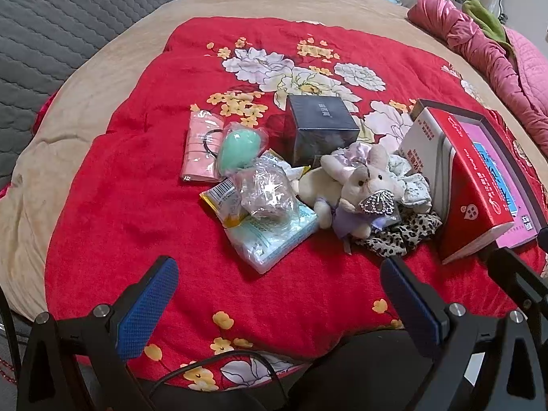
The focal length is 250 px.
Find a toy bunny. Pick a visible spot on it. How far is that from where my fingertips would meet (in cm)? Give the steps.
Where the fingertips would meet: at (281, 250), depth ≈ 13.1 cm
Toy bunny: at (349, 200), depth ≈ 20.2 cm
Forward = object depth − fingertip depth = 20.2 − 13.1 = 7.1 cm
Right of the fingertips ≈ 5.7 cm
Down from the fingertips ≈ -2.3 cm
Straight-line distance = √(forward² + right² + down²) = √(7.1² + 5.7² + (-2.3)²) = 9.4 cm
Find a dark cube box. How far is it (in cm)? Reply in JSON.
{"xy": [318, 124], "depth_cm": 26.0}
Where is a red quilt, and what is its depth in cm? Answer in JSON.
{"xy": [129, 211], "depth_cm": 23.0}
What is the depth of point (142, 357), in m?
0.154
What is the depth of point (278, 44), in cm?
49.8
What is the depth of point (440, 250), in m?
0.235
